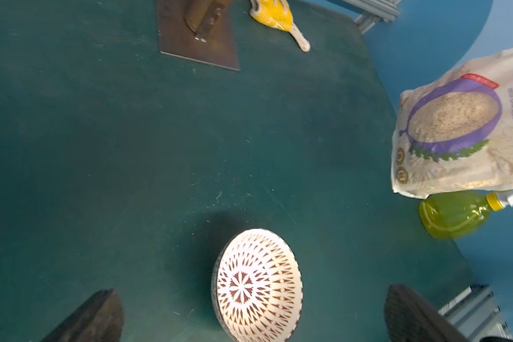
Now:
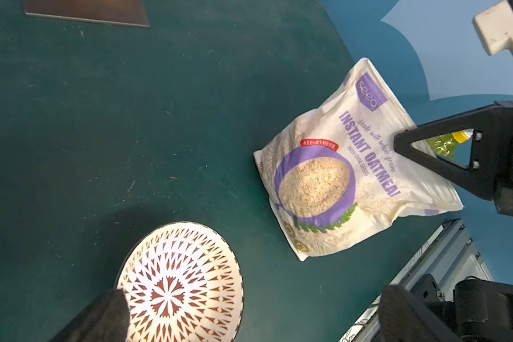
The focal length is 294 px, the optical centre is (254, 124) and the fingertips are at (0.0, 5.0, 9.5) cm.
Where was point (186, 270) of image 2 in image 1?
[256, 270]
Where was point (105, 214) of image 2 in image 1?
[200, 212]
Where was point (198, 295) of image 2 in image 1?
[263, 292]
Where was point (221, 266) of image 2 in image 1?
[285, 272]
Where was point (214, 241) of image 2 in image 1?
[282, 250]
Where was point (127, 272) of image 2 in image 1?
[220, 259]
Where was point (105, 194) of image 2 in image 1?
[201, 197]
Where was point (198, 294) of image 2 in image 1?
[263, 291]
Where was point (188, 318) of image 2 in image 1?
[255, 308]
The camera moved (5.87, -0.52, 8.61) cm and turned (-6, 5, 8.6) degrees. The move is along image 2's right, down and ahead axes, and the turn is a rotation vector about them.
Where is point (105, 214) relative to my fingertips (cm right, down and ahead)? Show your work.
In image 1: (200, 212)
Lens distortion: small
Corrected for the turn = (200, 212) rotated by (6, -5, -8.6) degrees = (186, 190)
Disparity in x = 186 - 105 = 81 px
Pixels from centre = 186 - 254 = -68 px
Depth = (focal length * move right - pixels from centre * move ahead) / disparity = (294 * 5.87 - (-68) * 8.61) / 81 = (1725.78 - (-585.48)) / 81 = 2311.26 / 81 = 28.5 cm
Right of the camera: about -14.4 cm
Down from the camera: about 8.0 cm
From the fingertips = (right, down, depth) - fingertips = (-14.4, 8.0, 28.5) - (0.0, 5.0, 9.5) = (-14.4, 3.0, 19.0) cm
Between the fingers? no
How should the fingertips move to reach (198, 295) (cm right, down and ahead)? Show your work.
In image 1: (263, 292)
Lens distortion: small
Corrected for the turn = (263, 292) rotated by (6, -5, -8.6) degrees = (259, 252)
Disparity in x = 259 - 198 = 61 px
Pixels from centre = 259 - 254 = 5 px
Depth = (focal length * move right - pixels from centre * move ahead) / disparity = (294 * 5.87 - 5 * 8.61) / 61 = (1725.78 - 43.05) / 61 = 1682.73 / 61 = 27.6 cm
Right of the camera: about -5.2 cm
Down from the camera: about 14.9 cm
From the fingertips = (right, down, depth) - fingertips = (-5.2, 14.9, 27.6) - (0.0, 5.0, 9.5) = (-5.2, 9.9, 18.1) cm
Between the fingers? no
